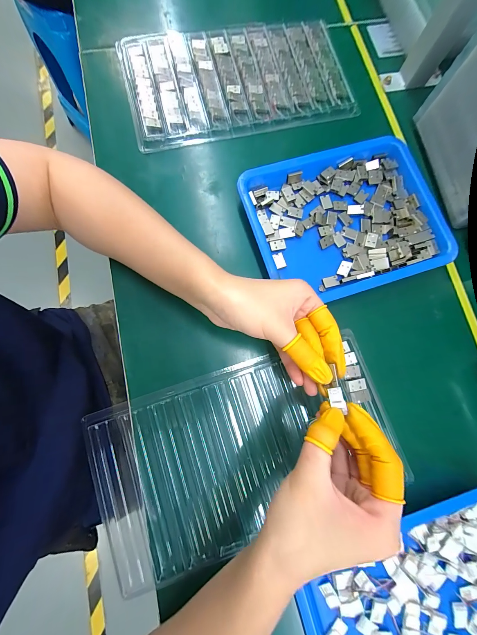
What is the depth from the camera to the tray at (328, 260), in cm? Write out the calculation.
Edges: (257, 245), (431, 191)
Actual size across the view ≈ 21.1 cm
Size in the image = √((431 − 257)² + (245 − 191)²) = 182 px
Focal length ≈ 250 px
Distance from the camera = focal length × actual size / size in the image = 250 × 21.1 / 182 = 29.0 cm
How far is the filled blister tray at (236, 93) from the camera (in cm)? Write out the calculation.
Edges: (128, 98), (339, 61)
Actual size across the view ≈ 28.2 cm
Size in the image = √((339 − 128)² + (98 − 61)²) = 214 px
Distance from the camera = focal length × actual size / size in the image = 250 × 28.2 / 214 = 32.9 cm
